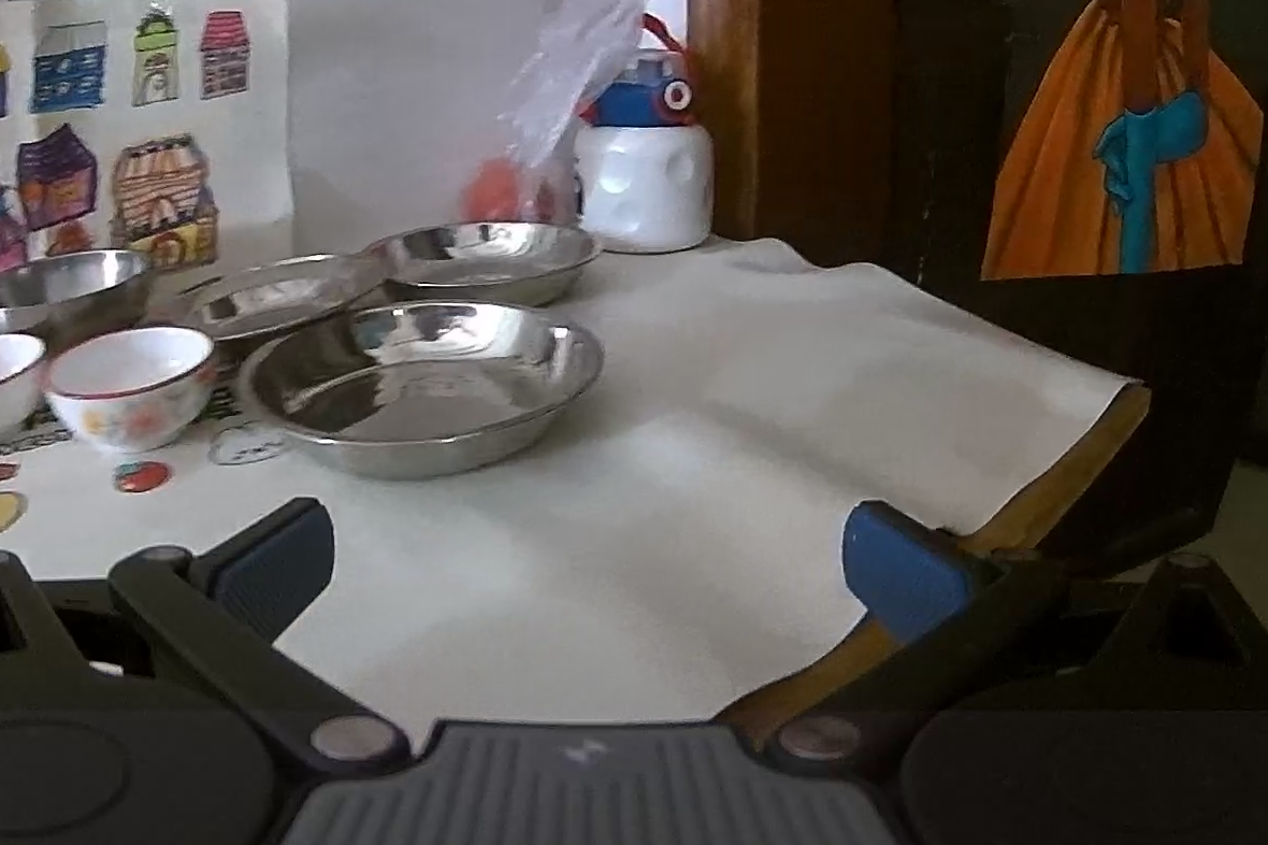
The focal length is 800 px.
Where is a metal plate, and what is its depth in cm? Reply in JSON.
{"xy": [247, 306], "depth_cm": 48.5}
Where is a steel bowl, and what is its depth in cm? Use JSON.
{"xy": [432, 389], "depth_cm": 38.8}
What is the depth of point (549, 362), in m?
0.370
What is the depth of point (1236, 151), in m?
0.881
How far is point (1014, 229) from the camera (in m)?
0.834
